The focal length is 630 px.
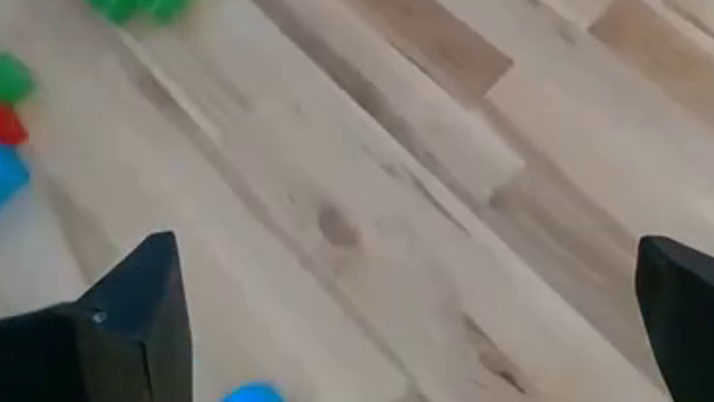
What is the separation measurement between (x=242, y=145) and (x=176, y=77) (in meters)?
0.082

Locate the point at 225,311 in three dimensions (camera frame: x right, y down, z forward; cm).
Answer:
(-8.0, 6.8, 41.2)

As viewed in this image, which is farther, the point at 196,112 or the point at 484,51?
the point at 196,112

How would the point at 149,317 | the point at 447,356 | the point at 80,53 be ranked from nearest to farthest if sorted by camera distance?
the point at 149,317 → the point at 447,356 → the point at 80,53

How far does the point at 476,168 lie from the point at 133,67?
271mm

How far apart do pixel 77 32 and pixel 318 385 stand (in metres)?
0.335

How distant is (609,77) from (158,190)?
12.03 inches

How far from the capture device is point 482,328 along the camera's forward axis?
1.172 feet

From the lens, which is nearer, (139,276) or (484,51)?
(139,276)

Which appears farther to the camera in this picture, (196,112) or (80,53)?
(80,53)

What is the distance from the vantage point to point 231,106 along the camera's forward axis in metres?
0.449

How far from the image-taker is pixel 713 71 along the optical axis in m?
0.346

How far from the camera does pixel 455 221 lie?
37.7cm

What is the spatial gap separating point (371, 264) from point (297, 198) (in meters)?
0.067

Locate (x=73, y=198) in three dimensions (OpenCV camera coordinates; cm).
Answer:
(-19.8, -0.3, 47.2)

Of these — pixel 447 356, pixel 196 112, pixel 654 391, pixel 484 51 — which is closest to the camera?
pixel 654 391

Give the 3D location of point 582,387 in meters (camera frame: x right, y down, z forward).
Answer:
(0.120, 0.099, 0.333)

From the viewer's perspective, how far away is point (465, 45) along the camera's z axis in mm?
402

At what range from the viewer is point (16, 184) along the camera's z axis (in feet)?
1.590

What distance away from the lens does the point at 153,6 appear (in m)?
0.473

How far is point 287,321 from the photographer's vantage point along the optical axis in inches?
15.61

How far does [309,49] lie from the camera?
0.440m

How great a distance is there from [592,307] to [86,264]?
0.329m
